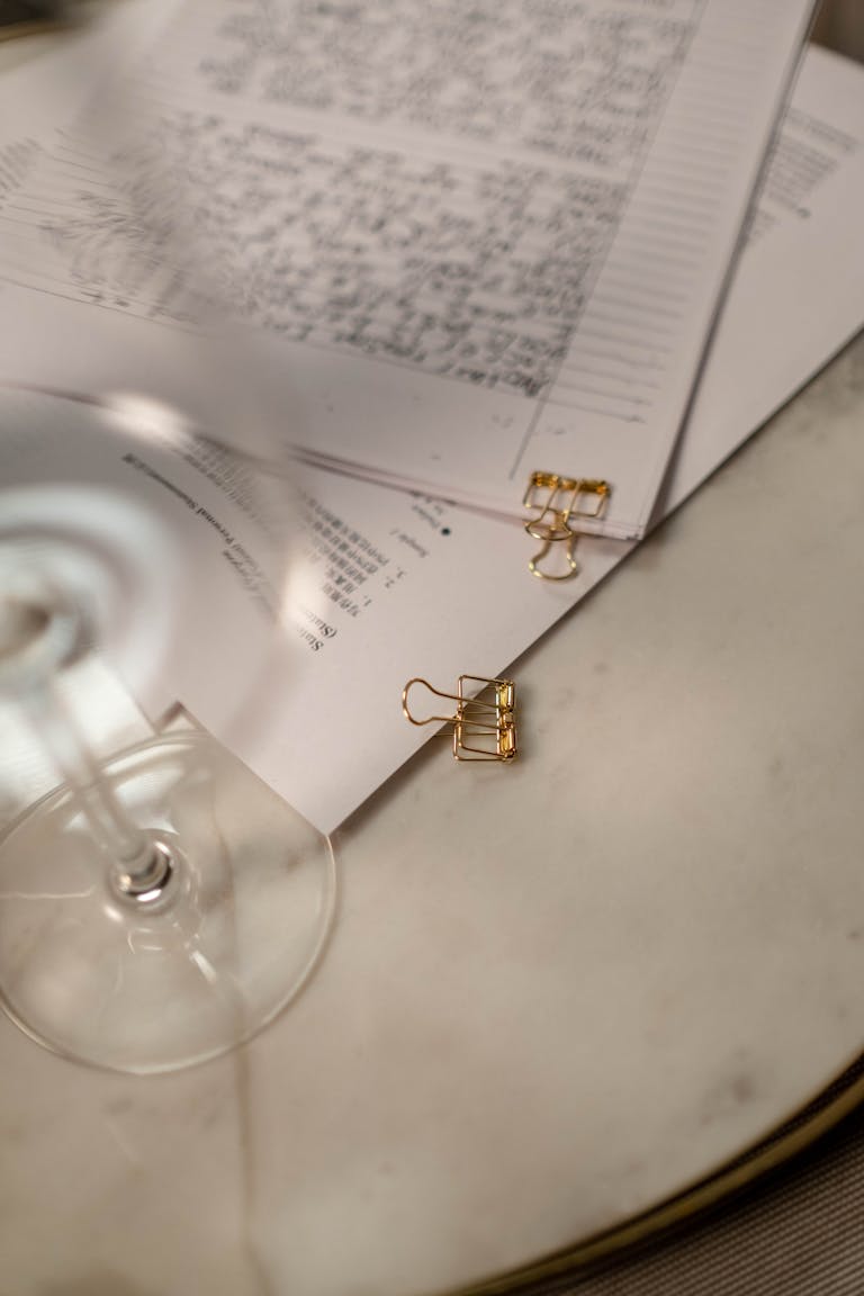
[INFO] true width of the wine glass stem: 0.3 inches
[INFO] the small gold binder clip at 476,717 grip opening: 0.8 inches
